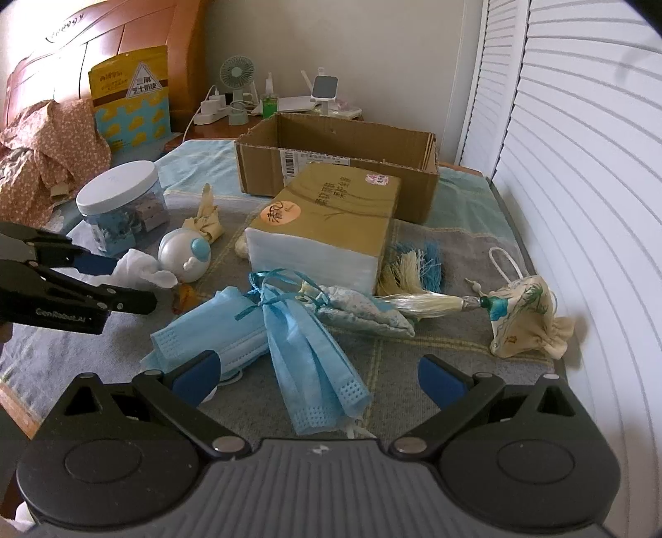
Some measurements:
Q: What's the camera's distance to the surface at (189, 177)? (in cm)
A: 40.3 centimetres
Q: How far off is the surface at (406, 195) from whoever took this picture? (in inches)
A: 11.8 inches
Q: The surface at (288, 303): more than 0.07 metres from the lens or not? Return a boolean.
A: true
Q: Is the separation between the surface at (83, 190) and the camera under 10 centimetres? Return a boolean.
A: false
